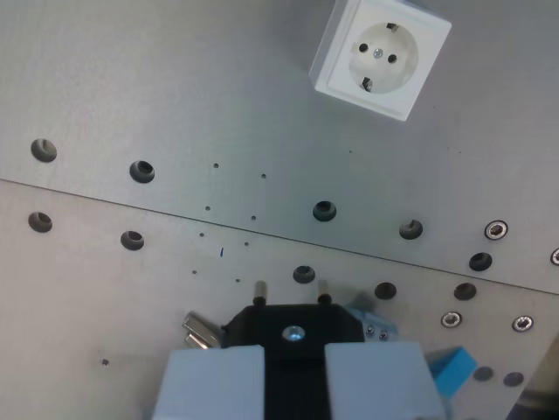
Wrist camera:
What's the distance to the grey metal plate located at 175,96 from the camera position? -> About 369 millimetres from the camera.
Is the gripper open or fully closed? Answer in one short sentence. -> The gripper is open, with a gap between its two pale fingers.
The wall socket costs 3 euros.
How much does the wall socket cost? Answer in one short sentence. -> The wall socket costs 3 euros.
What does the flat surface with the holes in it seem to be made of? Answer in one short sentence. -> It seems to be made of metal.
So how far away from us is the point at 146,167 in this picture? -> Estimated at 395 millimetres.
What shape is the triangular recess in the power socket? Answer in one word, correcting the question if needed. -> Round
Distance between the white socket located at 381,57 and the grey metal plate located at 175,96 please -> Somewhere around 142 millimetres.
